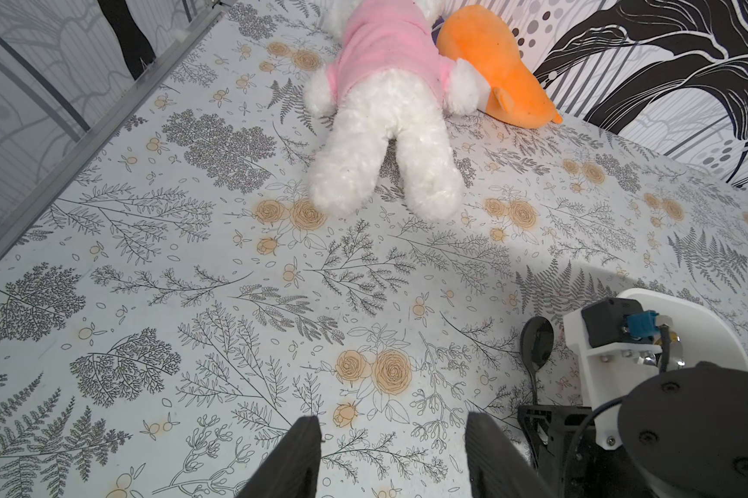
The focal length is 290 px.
How much distance separates the camera from the spoon near x=536, y=344?
About 30.5 cm.

how far left or right do the fingers have to go to be in line with the spoon near x=536, y=344
15.3 cm right.

